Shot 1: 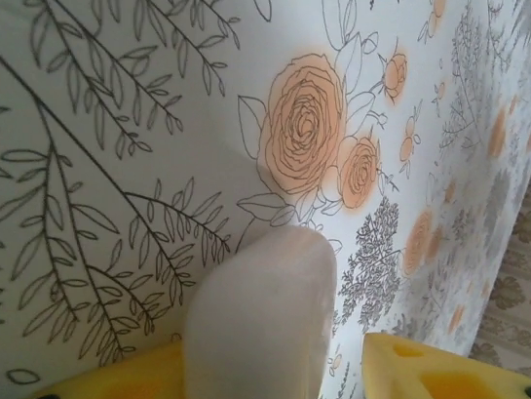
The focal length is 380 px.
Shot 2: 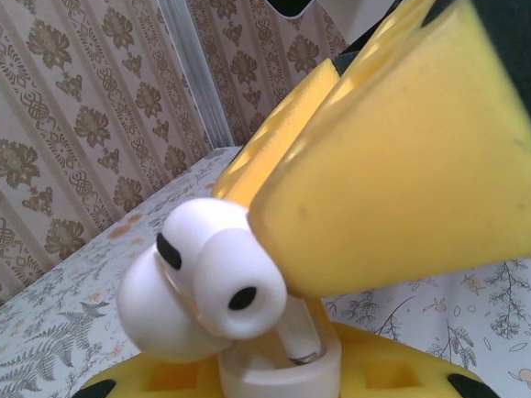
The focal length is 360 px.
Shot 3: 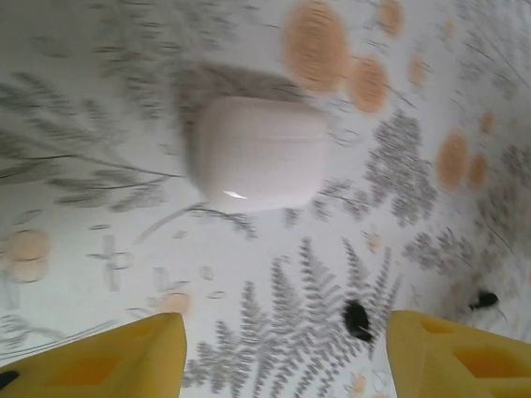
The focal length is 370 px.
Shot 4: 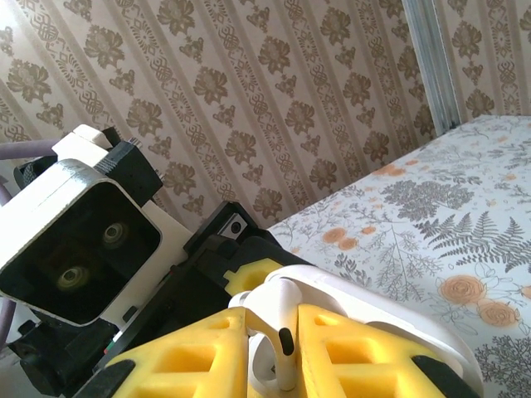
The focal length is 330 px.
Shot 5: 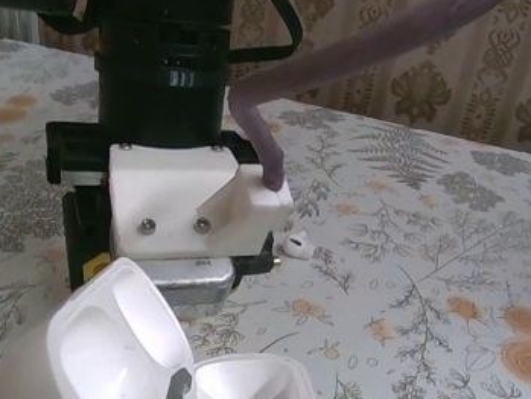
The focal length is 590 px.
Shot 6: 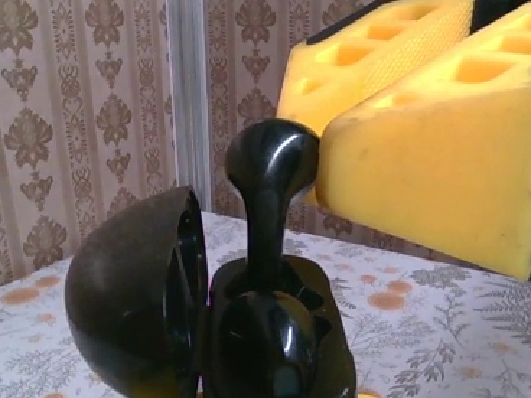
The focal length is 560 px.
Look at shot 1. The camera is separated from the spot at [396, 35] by 13.5 cm.
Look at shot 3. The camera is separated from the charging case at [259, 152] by 13.8 cm.
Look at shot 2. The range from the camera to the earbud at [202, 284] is 4.4 cm.
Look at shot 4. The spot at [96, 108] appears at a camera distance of 59.4 cm.
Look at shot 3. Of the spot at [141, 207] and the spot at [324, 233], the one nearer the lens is the spot at [141, 207].
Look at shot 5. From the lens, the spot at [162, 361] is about 8.5 cm away.
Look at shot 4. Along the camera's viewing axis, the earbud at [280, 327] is 8.3 cm out.
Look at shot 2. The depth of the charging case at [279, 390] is 5.1 cm.
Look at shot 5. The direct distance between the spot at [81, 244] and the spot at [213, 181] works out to 7.2 cm.
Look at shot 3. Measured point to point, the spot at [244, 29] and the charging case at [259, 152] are 5.1 cm apart.
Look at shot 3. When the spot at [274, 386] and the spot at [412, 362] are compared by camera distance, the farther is the spot at [274, 386].
